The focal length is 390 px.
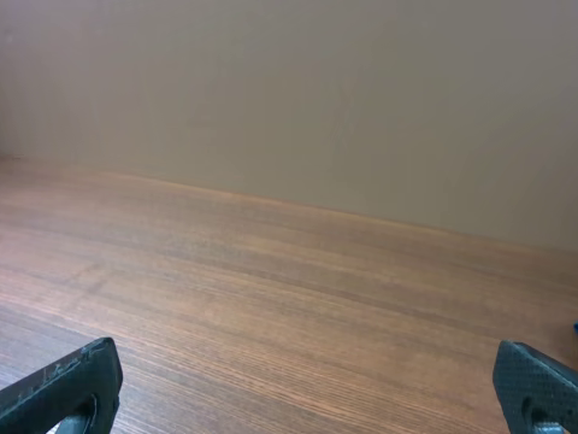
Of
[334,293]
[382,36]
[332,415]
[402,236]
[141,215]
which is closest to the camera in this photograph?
[332,415]

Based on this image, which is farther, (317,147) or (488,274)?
(317,147)

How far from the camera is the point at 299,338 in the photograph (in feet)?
1.237

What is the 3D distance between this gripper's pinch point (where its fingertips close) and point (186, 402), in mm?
258

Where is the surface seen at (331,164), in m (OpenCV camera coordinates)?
(0.069, -0.083, 0.617)

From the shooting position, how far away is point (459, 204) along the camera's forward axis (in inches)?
22.03

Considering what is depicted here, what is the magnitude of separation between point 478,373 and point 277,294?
0.215 m

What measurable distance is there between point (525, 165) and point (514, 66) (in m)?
0.129

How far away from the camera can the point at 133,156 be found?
77.9cm

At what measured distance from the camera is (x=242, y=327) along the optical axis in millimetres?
392

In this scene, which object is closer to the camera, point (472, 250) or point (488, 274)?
point (488, 274)

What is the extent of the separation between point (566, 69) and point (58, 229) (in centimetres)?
70.0

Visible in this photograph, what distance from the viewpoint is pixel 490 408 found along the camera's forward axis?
0.991 feet

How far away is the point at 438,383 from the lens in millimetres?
324

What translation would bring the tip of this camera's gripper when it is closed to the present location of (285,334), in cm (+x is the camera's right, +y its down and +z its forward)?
(-0.9, 7.9, 28.6)

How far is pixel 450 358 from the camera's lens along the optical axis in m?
0.351

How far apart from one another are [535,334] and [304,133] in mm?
412

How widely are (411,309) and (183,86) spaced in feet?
1.678

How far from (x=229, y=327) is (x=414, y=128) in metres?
0.365

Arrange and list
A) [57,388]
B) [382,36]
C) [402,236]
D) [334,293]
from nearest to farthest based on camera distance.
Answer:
[57,388]
[334,293]
[382,36]
[402,236]

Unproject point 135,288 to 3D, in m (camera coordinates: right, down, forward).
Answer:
(-0.171, 0.080, 0.449)

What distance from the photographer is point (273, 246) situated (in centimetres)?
53.8

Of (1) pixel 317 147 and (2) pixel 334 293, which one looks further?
(1) pixel 317 147

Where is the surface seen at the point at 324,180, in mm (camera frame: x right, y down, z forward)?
(59, -60, 633)

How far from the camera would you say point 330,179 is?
62.8 cm

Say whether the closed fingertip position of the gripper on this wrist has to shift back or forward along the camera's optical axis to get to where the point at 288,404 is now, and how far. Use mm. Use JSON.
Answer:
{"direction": "forward", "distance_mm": 214}

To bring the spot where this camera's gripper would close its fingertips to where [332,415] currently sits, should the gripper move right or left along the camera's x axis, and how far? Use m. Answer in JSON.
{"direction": "right", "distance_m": 0.028}
